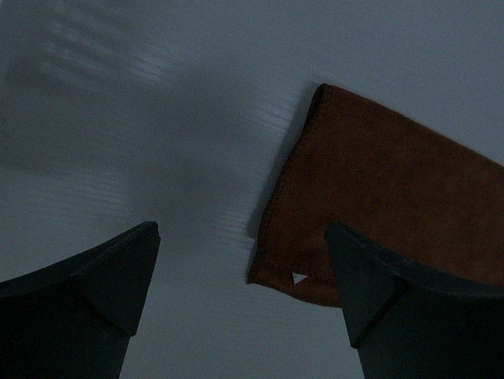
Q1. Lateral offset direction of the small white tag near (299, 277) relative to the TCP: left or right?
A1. right

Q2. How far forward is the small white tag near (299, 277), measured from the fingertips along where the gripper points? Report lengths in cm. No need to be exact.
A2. about 2 cm

